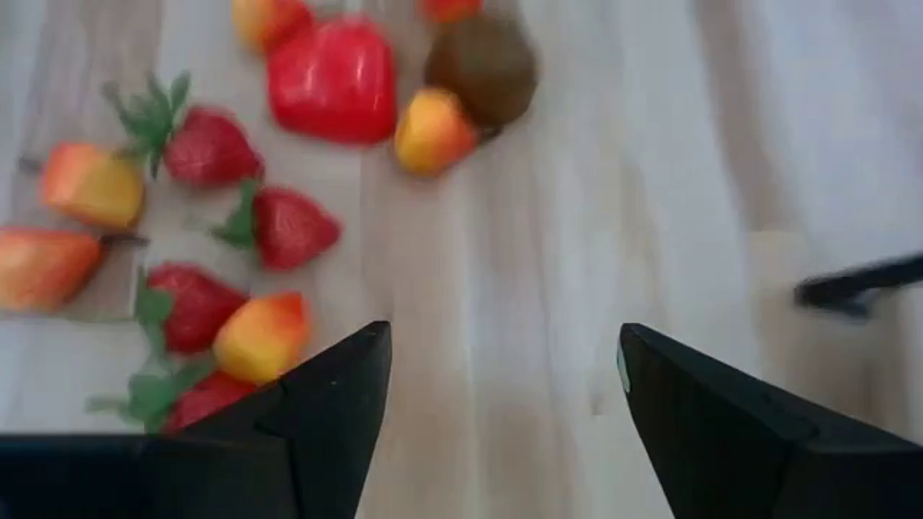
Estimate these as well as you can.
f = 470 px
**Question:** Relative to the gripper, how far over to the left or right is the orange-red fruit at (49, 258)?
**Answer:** left by 15.2 cm

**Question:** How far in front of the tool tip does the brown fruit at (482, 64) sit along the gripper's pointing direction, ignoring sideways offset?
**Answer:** 11.4 cm

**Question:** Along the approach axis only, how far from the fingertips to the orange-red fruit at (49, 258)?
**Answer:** 5.2 cm

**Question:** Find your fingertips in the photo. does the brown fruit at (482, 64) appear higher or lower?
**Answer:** higher

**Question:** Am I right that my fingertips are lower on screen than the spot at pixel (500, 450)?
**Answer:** no

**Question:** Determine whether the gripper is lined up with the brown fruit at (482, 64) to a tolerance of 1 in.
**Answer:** no

